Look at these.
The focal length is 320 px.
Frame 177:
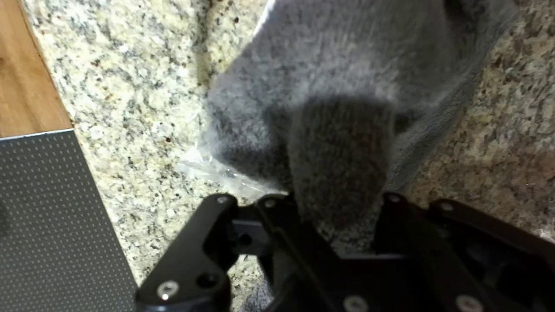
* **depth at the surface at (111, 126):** 29 cm
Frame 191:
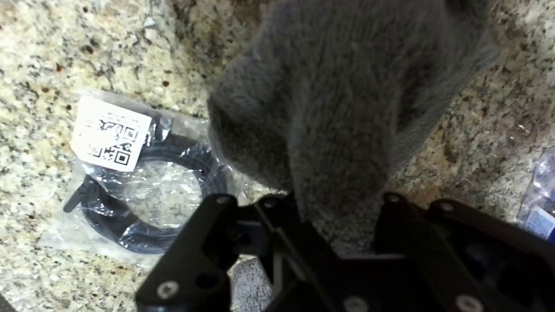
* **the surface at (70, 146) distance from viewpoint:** 28 cm
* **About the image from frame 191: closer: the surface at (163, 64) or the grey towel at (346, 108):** the grey towel at (346, 108)
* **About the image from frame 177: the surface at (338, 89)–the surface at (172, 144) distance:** 23 cm
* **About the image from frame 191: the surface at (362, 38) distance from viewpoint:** 11 cm
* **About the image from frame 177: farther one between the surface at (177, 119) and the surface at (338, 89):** the surface at (177, 119)
